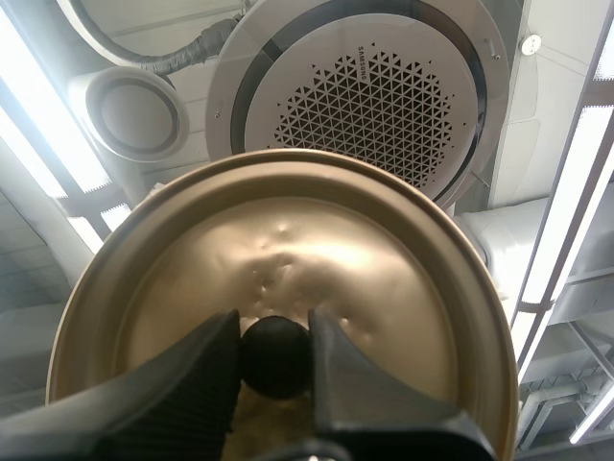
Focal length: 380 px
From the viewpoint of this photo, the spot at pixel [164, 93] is one hundred nine centimetres away.
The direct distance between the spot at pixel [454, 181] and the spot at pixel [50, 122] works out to one hundred twenty-nine centimetres.
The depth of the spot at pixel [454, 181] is one hundred thirty centimetres.
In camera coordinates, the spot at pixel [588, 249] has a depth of one hundred seventy-six centimetres.
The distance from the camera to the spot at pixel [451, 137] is one hundred eighteen centimetres.
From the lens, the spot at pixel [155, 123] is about one hundred fourteen centimetres away.
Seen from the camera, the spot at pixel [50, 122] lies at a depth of one hundred eight centimetres.
